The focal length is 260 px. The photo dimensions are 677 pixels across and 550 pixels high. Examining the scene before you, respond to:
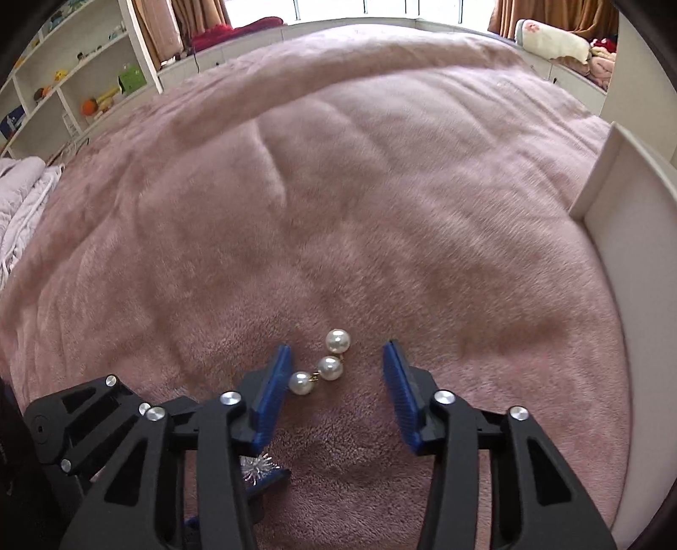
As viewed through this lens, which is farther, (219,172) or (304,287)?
(219,172)

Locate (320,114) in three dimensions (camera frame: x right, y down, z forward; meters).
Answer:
(-0.016, -0.146, 0.194)

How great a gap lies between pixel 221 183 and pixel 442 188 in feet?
0.506

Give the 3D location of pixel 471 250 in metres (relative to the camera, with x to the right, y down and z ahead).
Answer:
(0.074, -0.017, 0.132)

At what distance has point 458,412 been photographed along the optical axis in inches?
2.56

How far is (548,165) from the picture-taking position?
0.168 meters

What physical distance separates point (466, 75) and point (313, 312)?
15.04 inches

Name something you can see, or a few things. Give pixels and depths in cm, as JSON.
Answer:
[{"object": "pink plush blanket", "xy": [338, 191], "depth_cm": 15.7}]

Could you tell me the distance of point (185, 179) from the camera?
17.6 centimetres

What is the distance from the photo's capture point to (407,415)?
7.3cm

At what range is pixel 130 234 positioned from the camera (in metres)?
0.157

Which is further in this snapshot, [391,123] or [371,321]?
[391,123]

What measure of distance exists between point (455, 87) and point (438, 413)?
0.324 m

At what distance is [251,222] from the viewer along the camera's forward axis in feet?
0.499

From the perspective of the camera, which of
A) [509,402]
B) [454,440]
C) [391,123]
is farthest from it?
[391,123]

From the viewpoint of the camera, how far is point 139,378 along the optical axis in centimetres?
11.6

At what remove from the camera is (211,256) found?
146mm

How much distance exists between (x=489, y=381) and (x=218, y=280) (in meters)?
0.157
